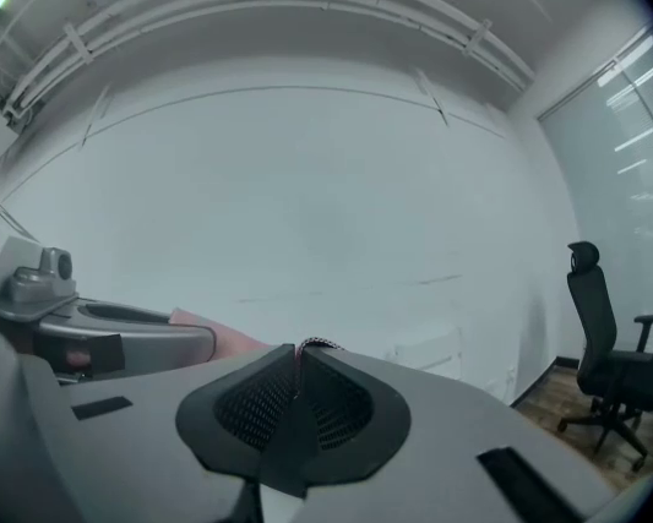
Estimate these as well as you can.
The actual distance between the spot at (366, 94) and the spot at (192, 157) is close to 948 millimetres.
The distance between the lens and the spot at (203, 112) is 602 millimetres.
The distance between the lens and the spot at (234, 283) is 570 millimetres.
